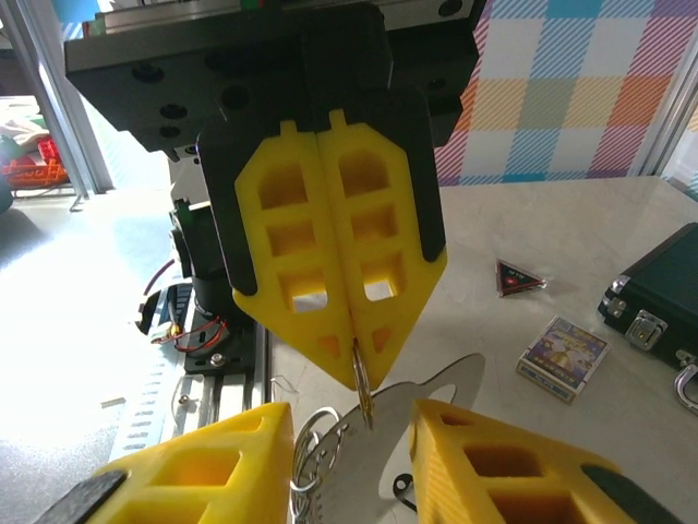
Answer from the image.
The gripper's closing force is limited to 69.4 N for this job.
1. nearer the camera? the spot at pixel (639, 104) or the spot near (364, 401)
That's the spot near (364, 401).
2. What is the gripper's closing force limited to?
69.4 N
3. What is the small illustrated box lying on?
The small illustrated box is lying on the pale tabletop.
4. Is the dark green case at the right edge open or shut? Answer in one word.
Shut
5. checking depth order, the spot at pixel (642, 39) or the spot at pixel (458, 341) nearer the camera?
The nearer one is the spot at pixel (458, 341).
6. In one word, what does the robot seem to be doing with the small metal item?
Handover
